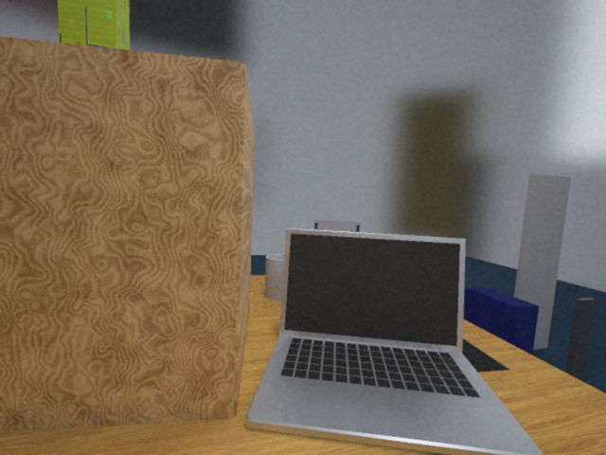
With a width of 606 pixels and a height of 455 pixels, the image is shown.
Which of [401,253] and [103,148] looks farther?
[401,253]

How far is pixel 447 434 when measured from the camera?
1.054ft

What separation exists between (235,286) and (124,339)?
130mm

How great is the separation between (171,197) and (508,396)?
506 mm

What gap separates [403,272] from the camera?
20.45 inches

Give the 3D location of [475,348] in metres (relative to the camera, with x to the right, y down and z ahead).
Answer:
(0.315, 0.220, 0.541)

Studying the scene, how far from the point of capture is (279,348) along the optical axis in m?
0.49

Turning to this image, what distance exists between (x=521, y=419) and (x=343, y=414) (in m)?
0.23

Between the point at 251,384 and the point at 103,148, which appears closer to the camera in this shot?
the point at 103,148

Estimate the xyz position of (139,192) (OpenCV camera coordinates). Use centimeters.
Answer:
(-16.8, -3.6, 30.6)

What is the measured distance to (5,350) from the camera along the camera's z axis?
1.002ft

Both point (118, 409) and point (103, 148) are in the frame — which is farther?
point (118, 409)

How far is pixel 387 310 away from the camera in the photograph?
1.699 ft

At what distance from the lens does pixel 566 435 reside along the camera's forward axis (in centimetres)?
34.4

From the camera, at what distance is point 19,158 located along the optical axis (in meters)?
0.29

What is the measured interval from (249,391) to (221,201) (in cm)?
25.8

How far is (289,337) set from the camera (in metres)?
0.52
